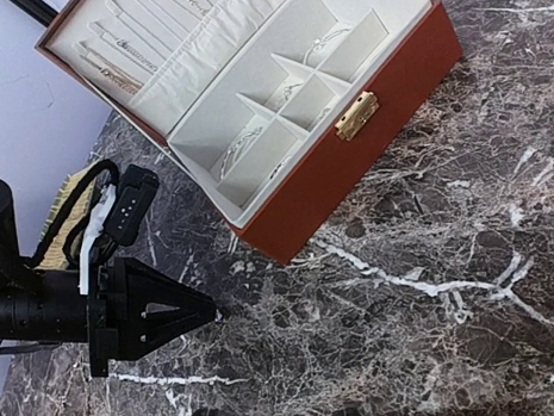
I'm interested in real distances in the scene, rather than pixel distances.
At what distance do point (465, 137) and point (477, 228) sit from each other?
0.235ft

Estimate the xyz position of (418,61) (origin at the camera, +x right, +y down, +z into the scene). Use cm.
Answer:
(10.6, -11.0, 28.0)

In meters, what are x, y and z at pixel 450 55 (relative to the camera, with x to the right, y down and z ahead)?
(0.139, -0.123, 0.292)

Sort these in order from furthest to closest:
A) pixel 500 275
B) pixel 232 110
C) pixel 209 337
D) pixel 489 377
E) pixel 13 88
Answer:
pixel 13 88, pixel 232 110, pixel 209 337, pixel 500 275, pixel 489 377

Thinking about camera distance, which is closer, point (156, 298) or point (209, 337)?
point (156, 298)

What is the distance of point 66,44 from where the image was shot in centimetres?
34.2

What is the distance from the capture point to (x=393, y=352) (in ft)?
0.76

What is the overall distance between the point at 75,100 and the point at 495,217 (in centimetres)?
79.6

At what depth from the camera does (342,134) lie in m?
0.27

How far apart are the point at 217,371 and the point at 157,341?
53 mm

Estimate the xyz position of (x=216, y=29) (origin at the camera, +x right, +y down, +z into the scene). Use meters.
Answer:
(-0.061, -0.182, 0.387)

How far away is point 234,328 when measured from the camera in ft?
1.04

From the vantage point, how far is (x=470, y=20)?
31.2 centimetres

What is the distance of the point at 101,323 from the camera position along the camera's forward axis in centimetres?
24.7

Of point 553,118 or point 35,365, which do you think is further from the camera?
point 35,365

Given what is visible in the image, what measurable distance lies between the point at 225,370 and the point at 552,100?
31.6 cm

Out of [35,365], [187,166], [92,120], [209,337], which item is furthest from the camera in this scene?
[92,120]

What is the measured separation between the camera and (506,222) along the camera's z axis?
22.4 cm

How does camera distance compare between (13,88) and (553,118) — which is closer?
(553,118)

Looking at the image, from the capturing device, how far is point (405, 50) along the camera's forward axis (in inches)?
10.58

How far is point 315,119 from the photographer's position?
360mm

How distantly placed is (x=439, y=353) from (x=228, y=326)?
17.2 cm

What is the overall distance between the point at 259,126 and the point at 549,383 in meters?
0.34
